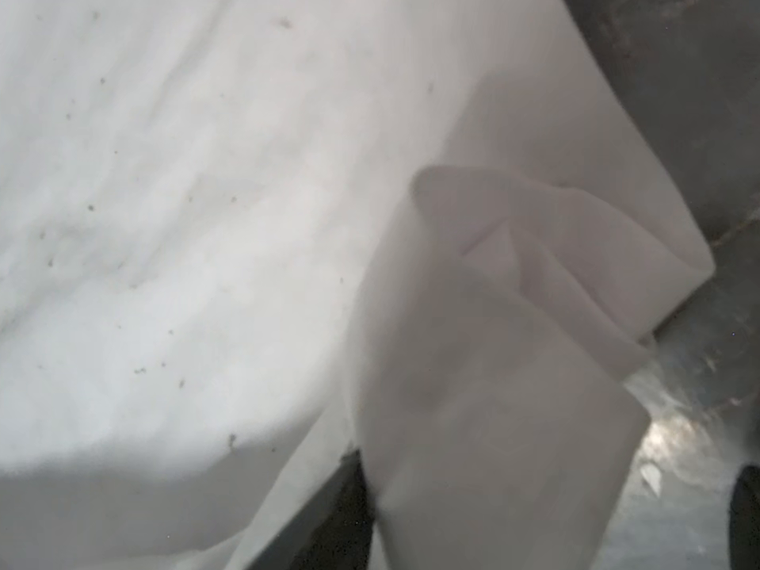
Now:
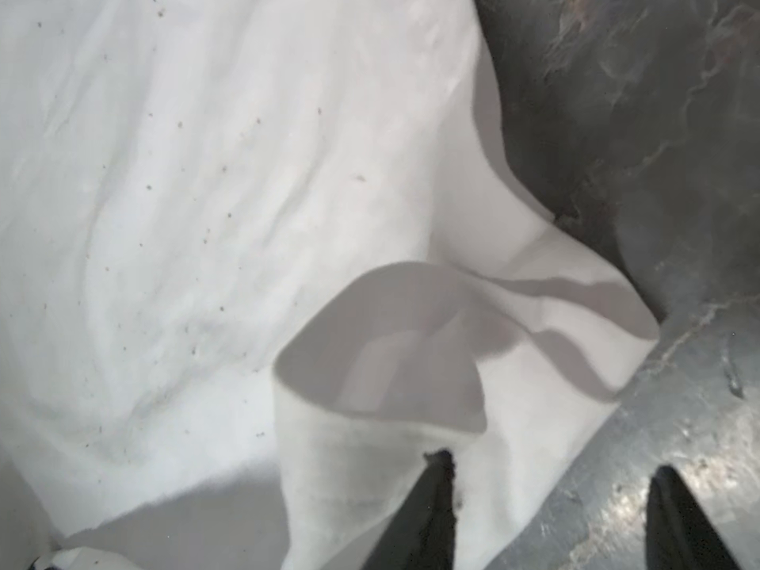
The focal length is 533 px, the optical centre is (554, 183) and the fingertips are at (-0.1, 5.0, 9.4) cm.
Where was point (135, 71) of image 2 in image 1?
out of view
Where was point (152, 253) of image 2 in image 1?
out of view
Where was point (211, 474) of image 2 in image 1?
[77, 423]
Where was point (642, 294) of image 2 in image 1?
[681, 191]
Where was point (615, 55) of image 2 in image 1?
out of view
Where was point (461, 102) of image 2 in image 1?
out of view
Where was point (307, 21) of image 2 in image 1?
out of view
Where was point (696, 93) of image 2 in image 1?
out of view
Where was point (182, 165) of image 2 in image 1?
[38, 11]
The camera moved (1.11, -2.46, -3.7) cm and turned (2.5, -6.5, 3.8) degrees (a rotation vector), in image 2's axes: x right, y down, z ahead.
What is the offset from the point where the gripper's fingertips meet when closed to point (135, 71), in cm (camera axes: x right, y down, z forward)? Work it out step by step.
Same point in image 1: out of view, so can't triangulate
Estimated depth: about 22.0 cm
Right of the camera: about -17.2 cm
Down from the camera: about -4.3 cm
From the fingertips = (right, down, depth) - fingertips = (-17.2, -4.3, 22.0) - (-0.1, 5.0, 9.4) = (-17.1, -9.3, 12.6) cm
Between the fingers? no
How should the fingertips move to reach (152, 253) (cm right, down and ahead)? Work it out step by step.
Same point in image 1: out of view, so can't triangulate
Estimated depth: about 23.6 cm
Right of the camera: about -17.8 cm
Down from the camera: about 2.9 cm
From the fingertips = (right, down, depth) - fingertips = (-17.8, 2.9, 23.6) - (-0.1, 5.0, 9.4) = (-17.7, -2.1, 14.2) cm
Between the fingers? no
